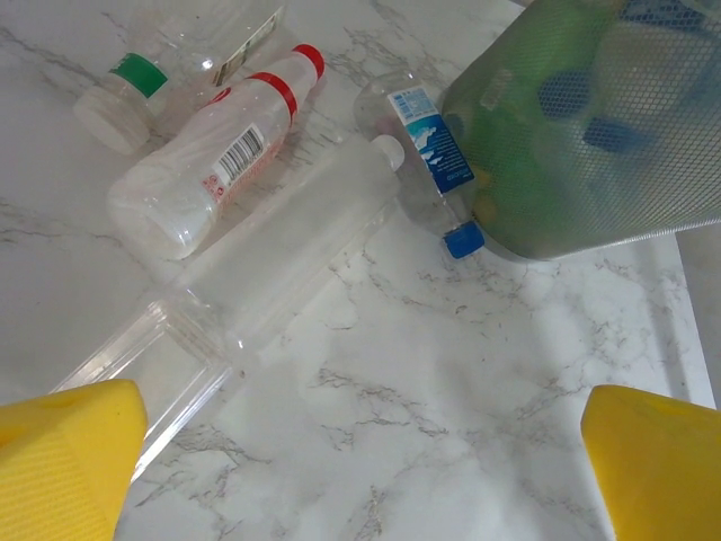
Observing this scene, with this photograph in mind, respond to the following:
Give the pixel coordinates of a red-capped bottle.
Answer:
(214,169)

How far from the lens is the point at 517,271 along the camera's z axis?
0.445m

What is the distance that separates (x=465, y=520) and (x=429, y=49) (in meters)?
0.443

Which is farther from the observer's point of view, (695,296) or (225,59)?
(695,296)

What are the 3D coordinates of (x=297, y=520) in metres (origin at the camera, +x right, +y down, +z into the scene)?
(-0.040, 0.166, 0.289)

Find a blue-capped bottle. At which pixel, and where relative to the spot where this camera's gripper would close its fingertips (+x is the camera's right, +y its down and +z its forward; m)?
(434, 158), offset (0.059, -0.117, 0.254)

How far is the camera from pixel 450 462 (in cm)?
35.5

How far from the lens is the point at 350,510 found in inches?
12.10

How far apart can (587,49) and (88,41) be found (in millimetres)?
331

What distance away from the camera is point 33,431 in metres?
0.069

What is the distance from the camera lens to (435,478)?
345 millimetres

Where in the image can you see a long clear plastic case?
(259, 282)

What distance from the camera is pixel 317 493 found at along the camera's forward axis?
0.981ft

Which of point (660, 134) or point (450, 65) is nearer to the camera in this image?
point (660, 134)

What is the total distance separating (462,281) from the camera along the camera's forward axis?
40.6 cm

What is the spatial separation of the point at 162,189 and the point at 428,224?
23.6cm

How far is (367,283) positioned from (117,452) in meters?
0.277

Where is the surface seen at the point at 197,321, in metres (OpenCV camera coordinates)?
(-0.102, 0.034, 0.279)

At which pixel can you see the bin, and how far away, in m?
[586,124], 0.295 m

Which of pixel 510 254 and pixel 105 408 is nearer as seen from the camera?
pixel 105 408

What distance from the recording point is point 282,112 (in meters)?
0.302

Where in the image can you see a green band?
(140, 74)
